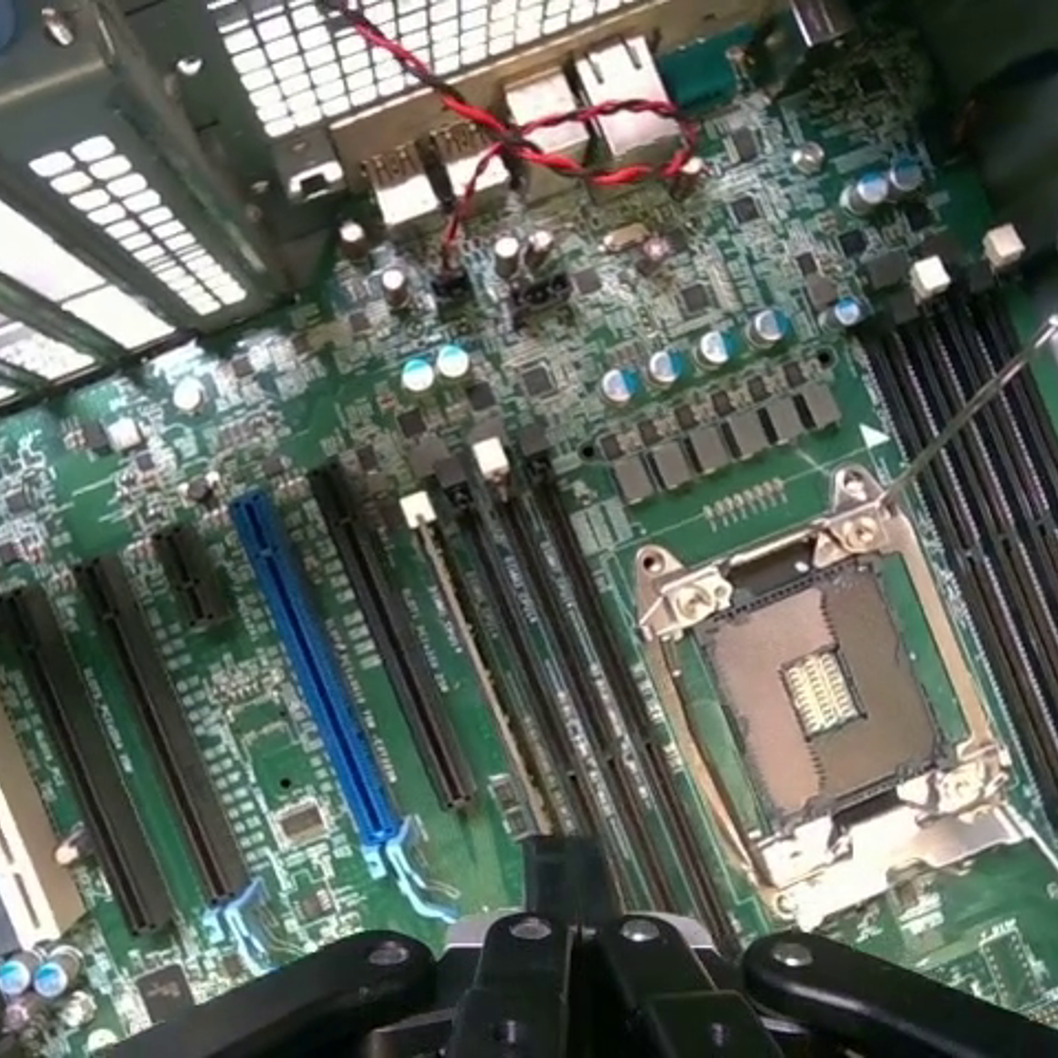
Distance, the open CPU socket at column 821, row 695 to the ram at column 472, row 660, in cm? Answer: 9.1cm
In this image, is the open CPU socket narrower than 15cm? Reply YES or NO. Answer: YES
distance camera the ram
I need it in cm. Answer: 22.0cm
